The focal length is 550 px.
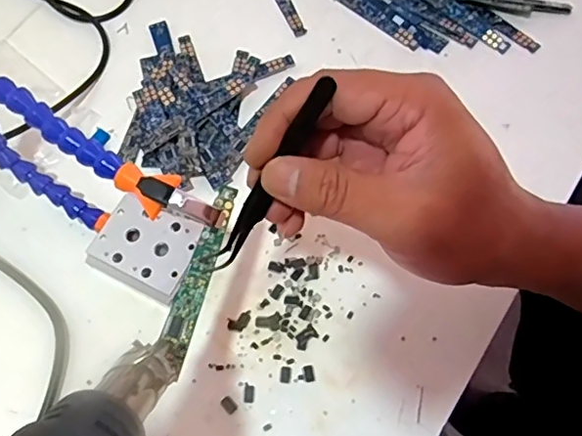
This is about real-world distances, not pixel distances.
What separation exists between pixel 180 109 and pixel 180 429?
0.226 meters

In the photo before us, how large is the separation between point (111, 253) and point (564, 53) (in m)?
0.375

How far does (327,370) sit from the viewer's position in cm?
35.0

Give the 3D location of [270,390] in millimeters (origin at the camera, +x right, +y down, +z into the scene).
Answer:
(-13, 109, 346)

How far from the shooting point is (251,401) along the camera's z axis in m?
0.344

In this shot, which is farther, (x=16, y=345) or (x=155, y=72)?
(x=155, y=72)

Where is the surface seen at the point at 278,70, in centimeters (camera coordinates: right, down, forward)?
(-1.0, -11.8, 44.0)

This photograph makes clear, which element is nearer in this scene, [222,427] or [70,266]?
[222,427]

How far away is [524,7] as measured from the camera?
0.452 metres

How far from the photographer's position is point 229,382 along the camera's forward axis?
13.72 inches

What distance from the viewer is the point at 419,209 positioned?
21.3 centimetres

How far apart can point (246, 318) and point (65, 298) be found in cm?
12.5

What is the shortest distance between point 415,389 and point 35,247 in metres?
0.277

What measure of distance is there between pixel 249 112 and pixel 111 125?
0.108 meters

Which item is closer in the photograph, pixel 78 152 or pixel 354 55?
pixel 78 152

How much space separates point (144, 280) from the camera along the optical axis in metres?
0.355

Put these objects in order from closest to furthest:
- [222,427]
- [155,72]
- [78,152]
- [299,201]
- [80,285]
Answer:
1. [299,201]
2. [78,152]
3. [222,427]
4. [80,285]
5. [155,72]

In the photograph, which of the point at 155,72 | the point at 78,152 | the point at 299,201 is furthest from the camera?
the point at 155,72

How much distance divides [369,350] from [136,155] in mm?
222

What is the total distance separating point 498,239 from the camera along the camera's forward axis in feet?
0.758

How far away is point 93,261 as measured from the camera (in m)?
0.365

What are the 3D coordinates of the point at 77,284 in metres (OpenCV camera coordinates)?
(-0.146, 0.046, 0.376)

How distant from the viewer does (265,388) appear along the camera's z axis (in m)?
0.347
